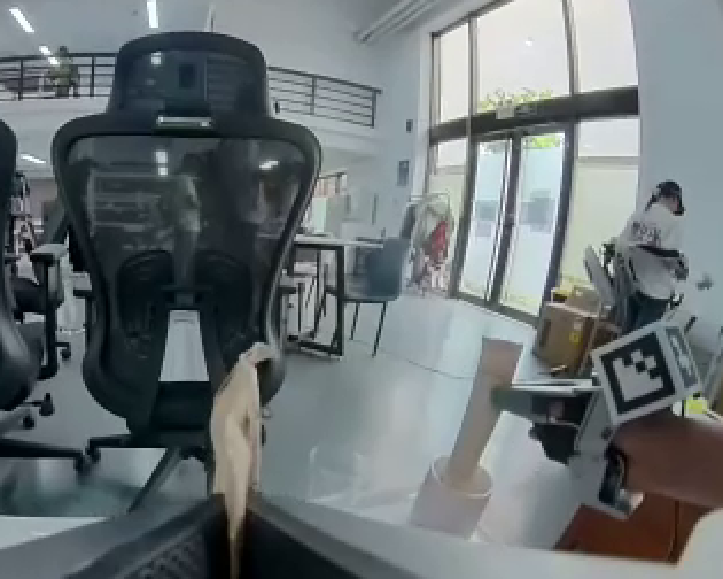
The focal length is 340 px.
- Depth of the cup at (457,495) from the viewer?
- Looks like 379 millimeters.
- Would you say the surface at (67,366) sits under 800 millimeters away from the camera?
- no
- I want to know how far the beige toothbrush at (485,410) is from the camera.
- It's about 403 millimeters away.
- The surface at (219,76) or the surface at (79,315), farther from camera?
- The farther one is the surface at (79,315).
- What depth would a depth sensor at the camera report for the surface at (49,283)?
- 669 millimeters or so.
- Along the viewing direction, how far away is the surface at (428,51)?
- The camera is 5312 millimeters from the surface at (428,51).
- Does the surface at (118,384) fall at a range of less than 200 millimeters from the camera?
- no
